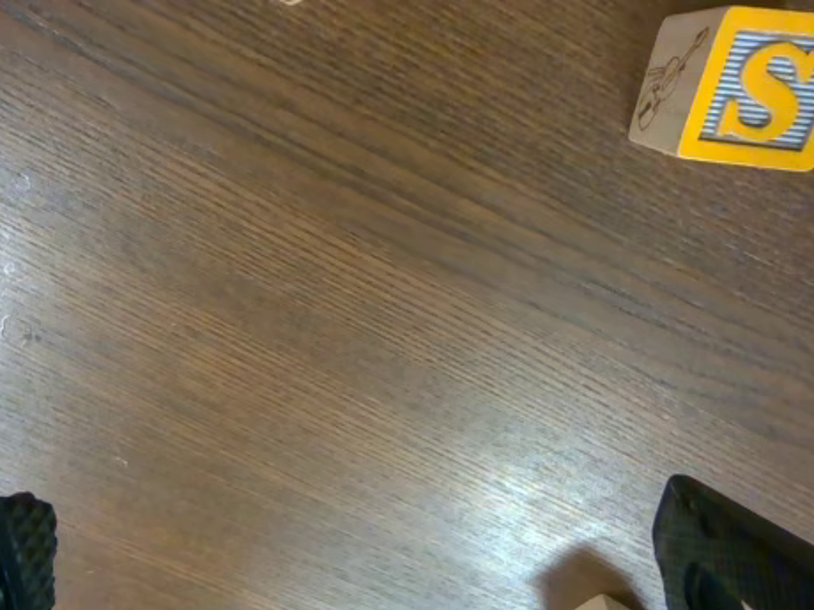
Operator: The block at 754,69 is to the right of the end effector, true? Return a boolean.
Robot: True
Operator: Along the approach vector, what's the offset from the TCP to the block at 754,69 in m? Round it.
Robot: 0.06 meters forward.
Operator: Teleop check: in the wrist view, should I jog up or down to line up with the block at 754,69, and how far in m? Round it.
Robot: You need 0.07 meters up.
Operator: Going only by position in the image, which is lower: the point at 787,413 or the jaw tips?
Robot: In the image, the jaw tips appear lower than the point at 787,413.
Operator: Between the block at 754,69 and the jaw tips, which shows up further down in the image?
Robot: The jaw tips are further down in the image.
